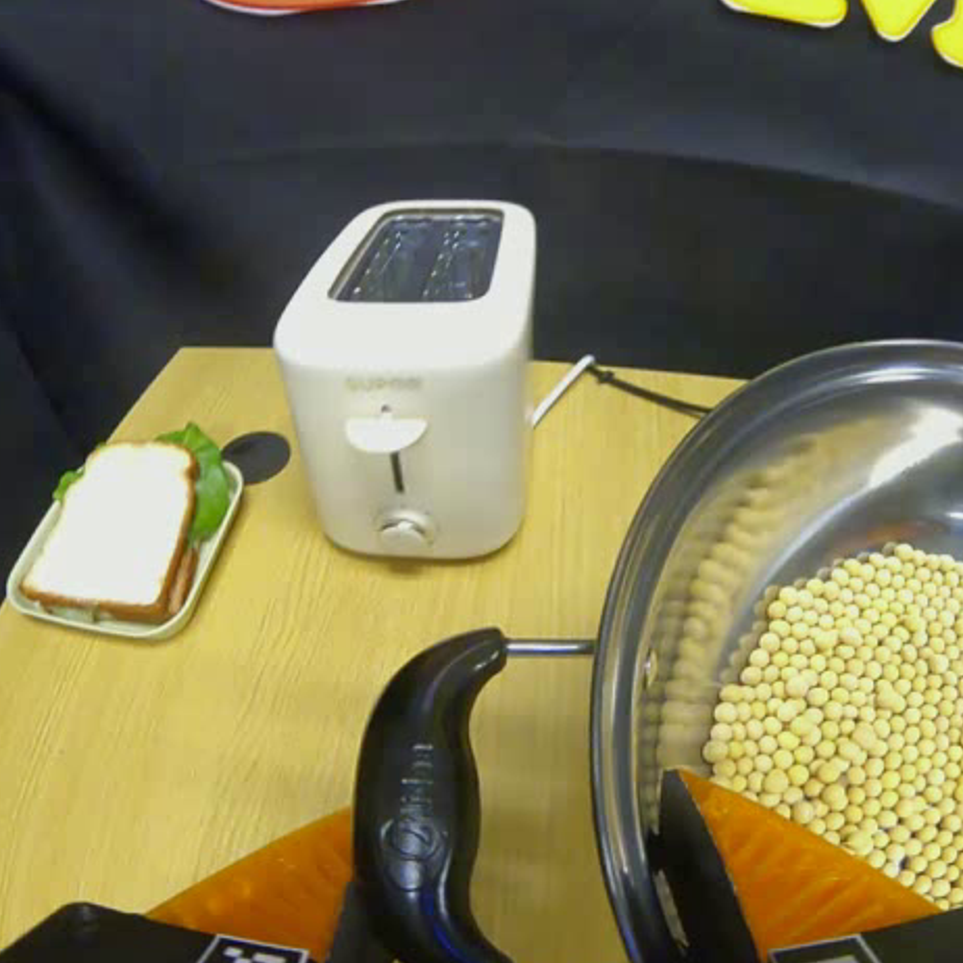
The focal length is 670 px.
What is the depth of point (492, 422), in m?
0.304
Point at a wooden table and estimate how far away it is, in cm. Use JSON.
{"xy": [130, 749], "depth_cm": 27.0}
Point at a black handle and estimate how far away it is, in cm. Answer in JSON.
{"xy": [426, 811], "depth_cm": 10.7}
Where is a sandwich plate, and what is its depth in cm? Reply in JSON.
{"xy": [126, 536], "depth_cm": 32.2}
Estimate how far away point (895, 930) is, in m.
0.069
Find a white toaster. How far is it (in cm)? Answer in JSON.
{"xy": [407, 374], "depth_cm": 27.5}
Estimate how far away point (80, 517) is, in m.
0.323
